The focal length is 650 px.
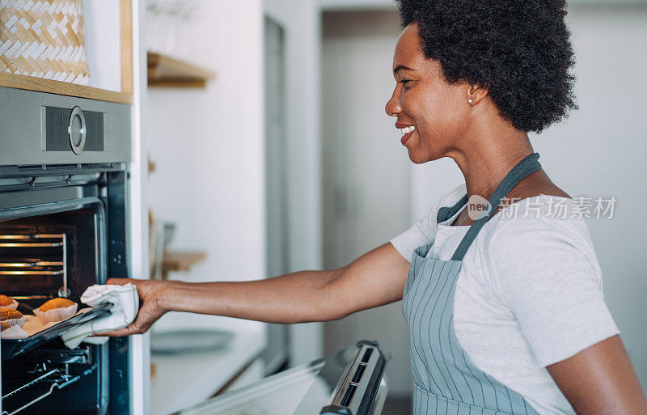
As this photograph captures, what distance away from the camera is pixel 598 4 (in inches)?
125

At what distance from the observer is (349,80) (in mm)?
3648

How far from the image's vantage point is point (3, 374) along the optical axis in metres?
1.04

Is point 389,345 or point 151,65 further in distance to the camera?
point 389,345

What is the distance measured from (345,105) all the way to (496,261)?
2.83m

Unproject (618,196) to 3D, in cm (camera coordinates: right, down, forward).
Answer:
(146, -6, 321)

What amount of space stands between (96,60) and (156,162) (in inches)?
52.2

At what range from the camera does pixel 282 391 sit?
45.6 inches

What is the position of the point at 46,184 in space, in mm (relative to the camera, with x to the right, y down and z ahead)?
(-411, -34, 964)

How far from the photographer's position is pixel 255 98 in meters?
2.45

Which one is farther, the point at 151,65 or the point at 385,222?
the point at 385,222

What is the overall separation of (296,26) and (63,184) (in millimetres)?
2444

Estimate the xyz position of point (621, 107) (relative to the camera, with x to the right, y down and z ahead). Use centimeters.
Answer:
(146, -49, 318)

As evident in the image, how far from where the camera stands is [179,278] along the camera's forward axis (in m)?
2.50

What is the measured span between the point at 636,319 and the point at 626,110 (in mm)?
1028

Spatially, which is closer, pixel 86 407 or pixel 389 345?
pixel 86 407

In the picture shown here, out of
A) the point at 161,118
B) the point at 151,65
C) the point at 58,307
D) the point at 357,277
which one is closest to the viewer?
the point at 58,307

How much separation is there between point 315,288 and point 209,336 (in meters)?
1.03

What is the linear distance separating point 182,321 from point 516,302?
1829 millimetres

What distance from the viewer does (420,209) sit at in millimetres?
3250

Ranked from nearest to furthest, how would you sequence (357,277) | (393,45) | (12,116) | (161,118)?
(12,116) < (357,277) < (161,118) < (393,45)

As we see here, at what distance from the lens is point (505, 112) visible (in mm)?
1068

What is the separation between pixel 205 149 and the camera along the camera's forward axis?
2480 mm
